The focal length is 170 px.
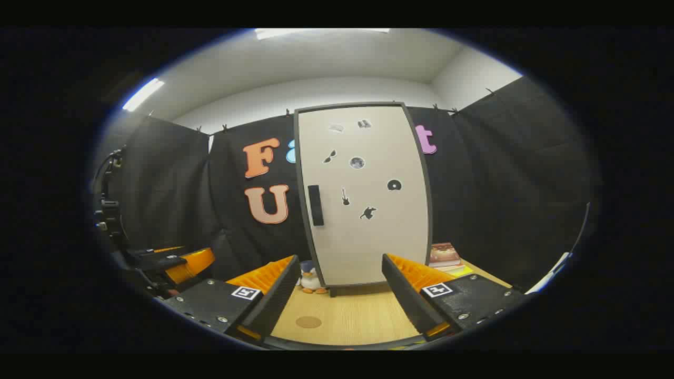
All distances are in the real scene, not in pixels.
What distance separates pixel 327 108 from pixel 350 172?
0.894ft

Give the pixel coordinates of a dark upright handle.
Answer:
(315,205)

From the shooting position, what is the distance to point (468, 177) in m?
0.968

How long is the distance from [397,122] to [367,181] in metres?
0.253

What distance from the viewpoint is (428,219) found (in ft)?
1.559

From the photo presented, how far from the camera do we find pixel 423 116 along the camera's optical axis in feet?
3.379

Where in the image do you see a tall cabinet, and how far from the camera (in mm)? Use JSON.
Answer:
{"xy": [364, 195], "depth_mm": 497}

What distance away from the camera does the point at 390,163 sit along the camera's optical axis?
1.593 feet

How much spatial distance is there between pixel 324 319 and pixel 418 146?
0.810m

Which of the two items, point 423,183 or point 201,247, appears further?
point 201,247

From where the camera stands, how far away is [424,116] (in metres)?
1.030

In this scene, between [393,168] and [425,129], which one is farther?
[425,129]

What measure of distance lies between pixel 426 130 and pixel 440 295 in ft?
4.167

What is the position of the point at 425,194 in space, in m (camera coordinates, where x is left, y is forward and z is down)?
(-0.274, 0.474, 0.003)

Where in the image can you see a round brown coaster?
[309,321]

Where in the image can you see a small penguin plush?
(310, 279)

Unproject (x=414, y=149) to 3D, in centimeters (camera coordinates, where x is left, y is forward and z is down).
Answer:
(-24.1, 47.7, -15.8)

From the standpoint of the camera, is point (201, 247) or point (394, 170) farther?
point (201, 247)

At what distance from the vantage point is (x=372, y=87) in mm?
1576

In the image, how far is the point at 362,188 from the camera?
49.6 centimetres

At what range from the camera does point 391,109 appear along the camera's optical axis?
48.8 centimetres

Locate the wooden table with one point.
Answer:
[358,316]
